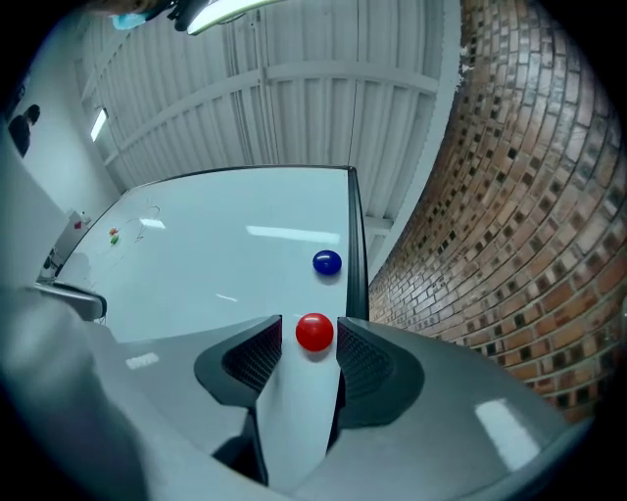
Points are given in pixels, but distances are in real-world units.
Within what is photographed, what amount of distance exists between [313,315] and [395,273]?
1447 mm

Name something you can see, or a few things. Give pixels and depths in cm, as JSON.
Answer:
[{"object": "red magnet", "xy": [313, 332], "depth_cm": 9.8}, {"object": "blue magnet", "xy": [327, 262], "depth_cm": 14.3}]

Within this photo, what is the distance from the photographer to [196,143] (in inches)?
52.18

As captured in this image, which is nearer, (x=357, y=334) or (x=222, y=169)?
(x=357, y=334)

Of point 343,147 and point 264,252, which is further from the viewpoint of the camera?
point 343,147

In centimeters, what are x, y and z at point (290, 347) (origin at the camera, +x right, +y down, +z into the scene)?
(-1.7, 8.0, 10.4)

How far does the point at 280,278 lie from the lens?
14.6 centimetres

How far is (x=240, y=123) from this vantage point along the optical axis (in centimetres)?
116.7

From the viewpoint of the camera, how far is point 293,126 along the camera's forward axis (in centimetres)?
117.2

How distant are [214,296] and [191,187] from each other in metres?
0.361

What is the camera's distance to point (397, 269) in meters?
1.288

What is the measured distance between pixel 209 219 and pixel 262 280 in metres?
0.159

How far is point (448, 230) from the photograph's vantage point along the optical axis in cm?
69.1

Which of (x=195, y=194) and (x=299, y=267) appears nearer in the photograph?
(x=299, y=267)

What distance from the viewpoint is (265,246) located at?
0.569 ft

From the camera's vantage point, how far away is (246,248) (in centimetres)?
17.2

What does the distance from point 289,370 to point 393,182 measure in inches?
69.16

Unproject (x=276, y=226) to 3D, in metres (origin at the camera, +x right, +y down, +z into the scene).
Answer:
(-0.047, -0.028, 0.196)
